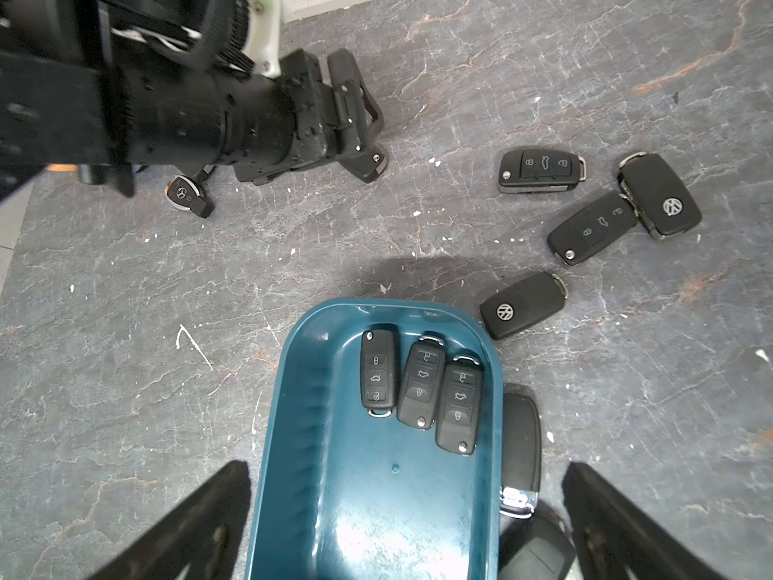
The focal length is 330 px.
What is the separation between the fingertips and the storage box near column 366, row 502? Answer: approximately 21.4 cm
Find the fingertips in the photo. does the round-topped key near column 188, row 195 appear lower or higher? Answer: higher
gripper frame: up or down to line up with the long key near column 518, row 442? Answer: down
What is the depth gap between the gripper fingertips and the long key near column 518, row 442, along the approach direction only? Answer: approximately 10.6 cm
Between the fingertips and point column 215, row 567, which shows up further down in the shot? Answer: point column 215, row 567
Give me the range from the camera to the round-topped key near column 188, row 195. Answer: approximately 38.1 cm
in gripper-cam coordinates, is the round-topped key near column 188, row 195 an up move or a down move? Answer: up
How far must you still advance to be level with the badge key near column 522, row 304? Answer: approximately 16.6 cm
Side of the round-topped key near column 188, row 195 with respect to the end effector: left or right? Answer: left
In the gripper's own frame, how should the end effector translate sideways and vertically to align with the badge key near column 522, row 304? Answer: 8.7 cm right, then 3.7 cm down
